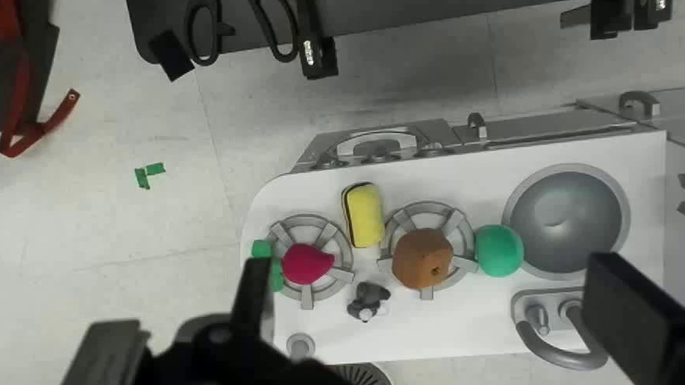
| the green ball @ [498, 251] distance from viewpoint | 749 mm. |
| pixel [98, 88] distance from lens | 1250 mm. |
| estimated depth of the counter @ [478, 330] | 846 mm. |
